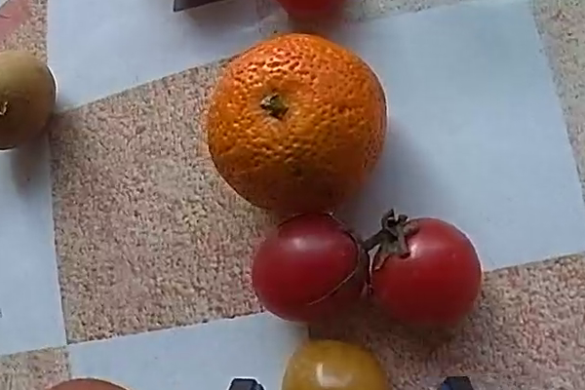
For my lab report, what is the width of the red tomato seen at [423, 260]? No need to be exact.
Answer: 2 centimetres
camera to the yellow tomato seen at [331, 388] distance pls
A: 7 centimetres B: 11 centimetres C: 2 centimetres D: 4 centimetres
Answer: B: 11 centimetres
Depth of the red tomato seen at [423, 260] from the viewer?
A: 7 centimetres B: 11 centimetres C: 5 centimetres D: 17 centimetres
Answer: B: 11 centimetres
